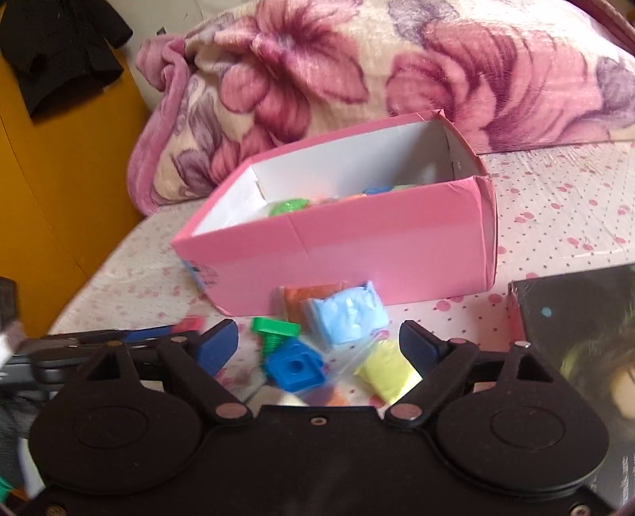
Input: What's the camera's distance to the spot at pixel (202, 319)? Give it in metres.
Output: 0.326
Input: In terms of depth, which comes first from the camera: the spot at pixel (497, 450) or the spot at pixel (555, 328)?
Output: spot at pixel (497, 450)
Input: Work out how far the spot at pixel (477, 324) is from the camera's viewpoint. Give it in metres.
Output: 0.199
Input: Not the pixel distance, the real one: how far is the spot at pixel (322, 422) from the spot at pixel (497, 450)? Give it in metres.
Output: 0.037
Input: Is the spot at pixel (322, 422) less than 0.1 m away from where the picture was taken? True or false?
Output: true
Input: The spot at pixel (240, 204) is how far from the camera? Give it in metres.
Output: 0.381
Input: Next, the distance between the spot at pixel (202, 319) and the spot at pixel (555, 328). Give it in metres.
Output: 0.343
